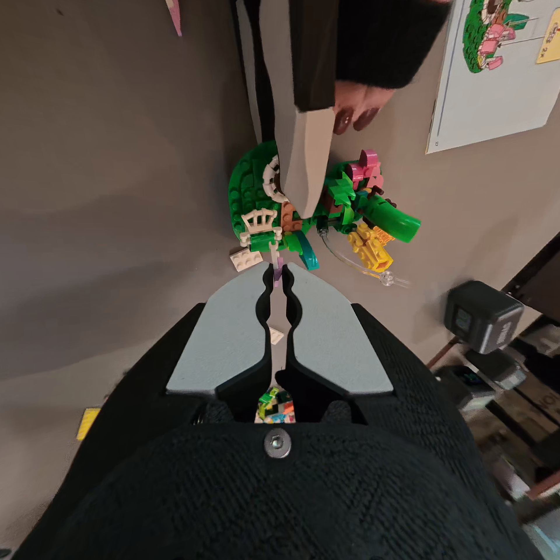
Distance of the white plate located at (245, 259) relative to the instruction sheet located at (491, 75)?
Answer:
236 mm
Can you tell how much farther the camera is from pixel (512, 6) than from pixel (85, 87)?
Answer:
35 mm
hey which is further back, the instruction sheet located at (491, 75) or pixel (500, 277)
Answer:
pixel (500, 277)
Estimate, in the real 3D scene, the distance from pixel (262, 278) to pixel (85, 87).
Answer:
139 mm
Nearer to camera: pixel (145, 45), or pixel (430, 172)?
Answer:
pixel (145, 45)
